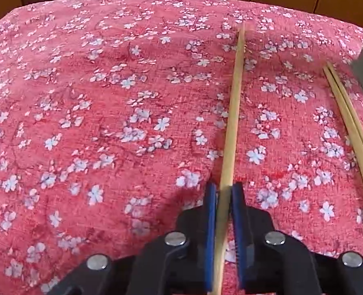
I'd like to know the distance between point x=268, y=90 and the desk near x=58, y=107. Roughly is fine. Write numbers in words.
sixteen centimetres
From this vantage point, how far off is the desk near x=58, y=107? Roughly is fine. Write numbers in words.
seventeen centimetres
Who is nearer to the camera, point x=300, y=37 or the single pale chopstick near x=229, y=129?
the single pale chopstick near x=229, y=129
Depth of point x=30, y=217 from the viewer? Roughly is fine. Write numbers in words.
twelve centimetres
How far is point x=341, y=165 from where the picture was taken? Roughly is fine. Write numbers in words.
fourteen centimetres
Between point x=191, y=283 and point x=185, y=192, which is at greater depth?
point x=185, y=192
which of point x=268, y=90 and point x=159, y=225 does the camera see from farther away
point x=268, y=90
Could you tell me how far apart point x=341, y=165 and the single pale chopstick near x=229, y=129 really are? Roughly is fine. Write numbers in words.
eight centimetres
